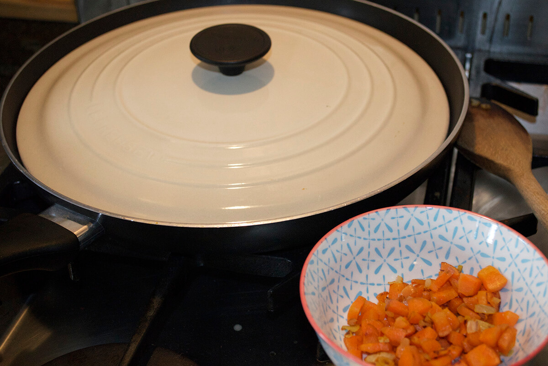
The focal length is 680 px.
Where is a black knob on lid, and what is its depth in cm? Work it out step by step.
Pixel: (230, 46)
Endpoints: (190, 48), (271, 44)
Span in pixels = √((271 - 190)² + (48 - 44)²) = 81 px
Real span ≈ 5.6 cm
Distance from the camera = focal length × real span / span in pixels = 680 × 5.6 / 81 = 47.0 cm
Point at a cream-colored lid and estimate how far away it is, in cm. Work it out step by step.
Pixel: (230, 123)
Endpoints: (17, 133), (447, 107)
Span in pixels = √((447 - 17)² + (133 - 107)²) = 431 px
Real span ≈ 28.6 cm
Distance from the camera = focal length × real span / span in pixels = 680 × 28.6 / 431 = 45.1 cm
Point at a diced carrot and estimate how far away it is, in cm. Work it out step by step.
Pixel: (375, 347)
Endpoints: (359, 347), (391, 347)
Span in pixels = 391 - 359 = 32 px
Real span ≈ 1.7 cm
Distance from the camera = focal length × real span / span in pixels = 680 × 1.7 / 32 = 36.1 cm
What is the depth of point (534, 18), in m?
0.585
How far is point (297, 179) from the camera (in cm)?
41.7
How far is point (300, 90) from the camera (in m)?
0.468
